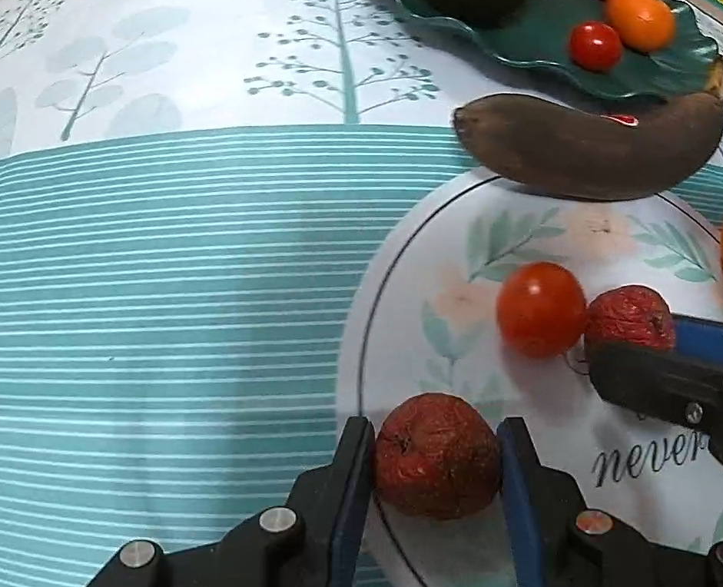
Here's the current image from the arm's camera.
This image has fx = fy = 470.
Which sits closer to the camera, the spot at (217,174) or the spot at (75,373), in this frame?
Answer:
the spot at (75,373)
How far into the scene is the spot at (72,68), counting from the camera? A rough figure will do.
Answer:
19cm
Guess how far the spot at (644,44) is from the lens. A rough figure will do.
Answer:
21cm
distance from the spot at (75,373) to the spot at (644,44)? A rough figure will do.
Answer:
32cm
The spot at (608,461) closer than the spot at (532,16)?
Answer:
yes
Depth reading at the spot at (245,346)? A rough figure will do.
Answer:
14cm
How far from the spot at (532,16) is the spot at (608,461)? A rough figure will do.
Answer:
23cm
